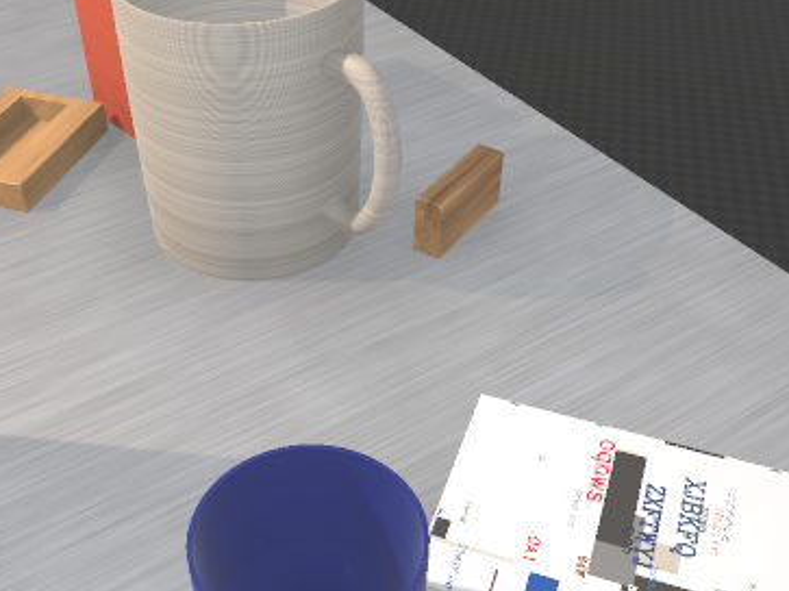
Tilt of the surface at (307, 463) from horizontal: 90°
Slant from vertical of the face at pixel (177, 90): 0°
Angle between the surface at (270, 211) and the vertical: 1°
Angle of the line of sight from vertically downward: 50°
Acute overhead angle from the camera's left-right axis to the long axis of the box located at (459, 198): 56°
